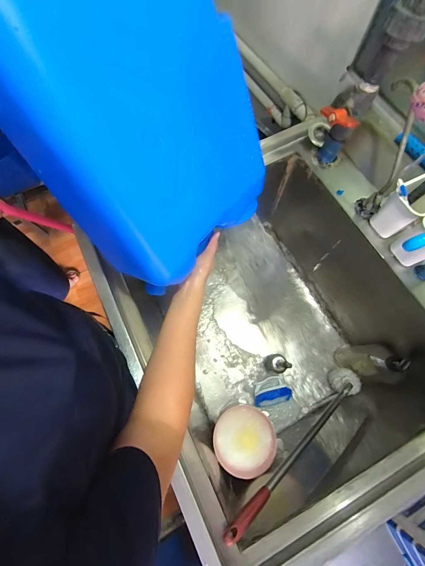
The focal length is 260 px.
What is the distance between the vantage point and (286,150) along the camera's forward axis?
25.87 inches

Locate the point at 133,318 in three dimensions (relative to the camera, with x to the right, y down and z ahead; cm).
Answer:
(-16.3, 7.1, 54.5)

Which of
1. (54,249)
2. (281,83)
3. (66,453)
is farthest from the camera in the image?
(54,249)

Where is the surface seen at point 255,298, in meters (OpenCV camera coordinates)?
(0.149, 0.051, 0.921)

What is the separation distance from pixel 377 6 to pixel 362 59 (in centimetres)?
8.9

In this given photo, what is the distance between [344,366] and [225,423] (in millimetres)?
407

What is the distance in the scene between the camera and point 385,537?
24.39 inches

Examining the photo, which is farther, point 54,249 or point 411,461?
point 54,249

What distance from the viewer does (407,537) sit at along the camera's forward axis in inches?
21.72

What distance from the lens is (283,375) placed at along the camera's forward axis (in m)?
0.857

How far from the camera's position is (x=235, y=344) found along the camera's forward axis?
2.924 feet

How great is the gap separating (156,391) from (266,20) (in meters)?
1.086

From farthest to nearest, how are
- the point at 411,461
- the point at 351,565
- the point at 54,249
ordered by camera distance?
1. the point at 54,249
2. the point at 351,565
3. the point at 411,461

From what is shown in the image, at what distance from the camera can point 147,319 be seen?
64.8 centimetres

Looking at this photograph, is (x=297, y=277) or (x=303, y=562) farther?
(x=297, y=277)

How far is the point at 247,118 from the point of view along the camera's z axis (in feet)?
1.356

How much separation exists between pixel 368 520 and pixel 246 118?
644 mm

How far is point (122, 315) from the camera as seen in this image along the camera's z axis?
544 mm

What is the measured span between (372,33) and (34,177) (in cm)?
145.0

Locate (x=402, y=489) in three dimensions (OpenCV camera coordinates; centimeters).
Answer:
(29.4, 31.7, 43.8)

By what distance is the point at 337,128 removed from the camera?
57.1cm

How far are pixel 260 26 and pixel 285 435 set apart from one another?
4.205 feet
